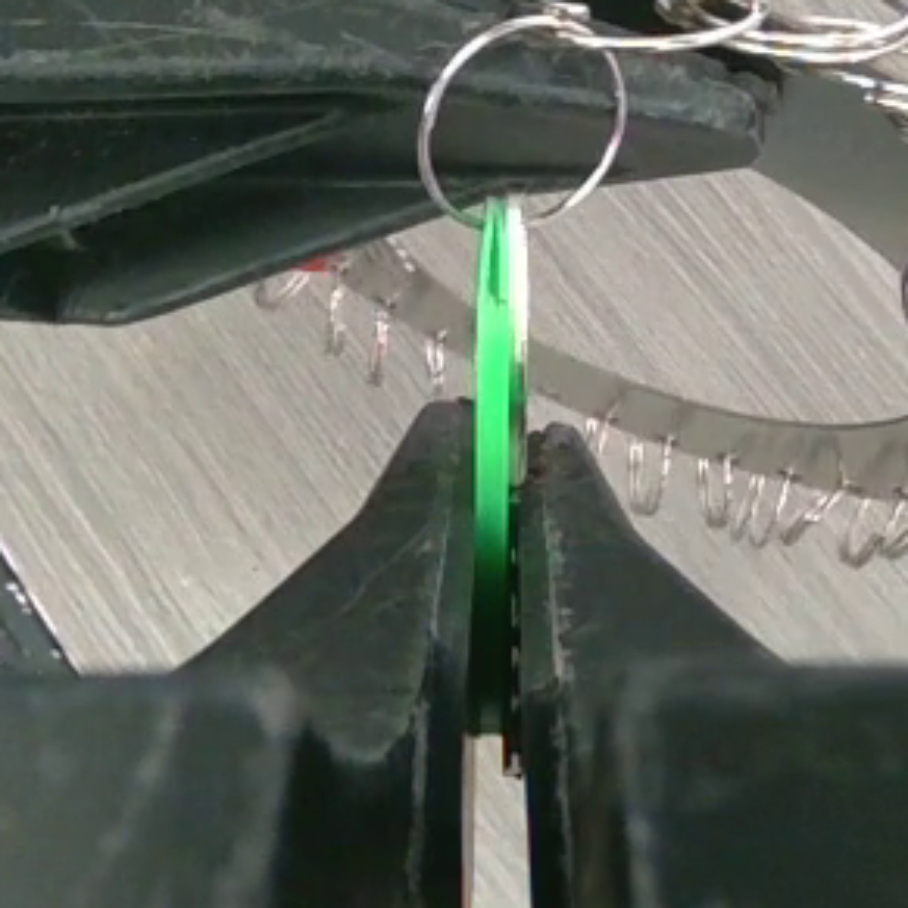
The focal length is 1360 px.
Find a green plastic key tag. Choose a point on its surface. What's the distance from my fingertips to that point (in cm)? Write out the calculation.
Where the fingertips would meet: at (502, 453), depth ≈ 14.9 cm
Green plastic key tag: at (503, 226), depth ≈ 12.0 cm
Ahead = object depth − fingertip depth = 12.0 − 14.9 = -2.9 cm
Right of the fingertips ≈ 0.1 cm
Down from the fingertips ≈ -2.4 cm
Straight-line distance = √(ahead² + right² + down²) = √((-2.9)² + 0.1² + (-2.4)²) = 3.8 cm
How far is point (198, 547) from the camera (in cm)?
48.8
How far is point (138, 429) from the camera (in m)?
0.498
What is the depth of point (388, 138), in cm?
12.2
